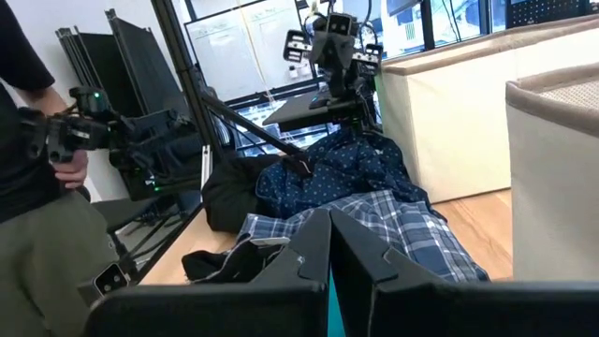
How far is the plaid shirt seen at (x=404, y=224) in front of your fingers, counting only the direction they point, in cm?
13.6
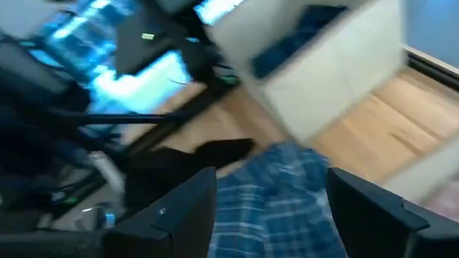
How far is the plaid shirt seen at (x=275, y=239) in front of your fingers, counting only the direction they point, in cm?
22.3
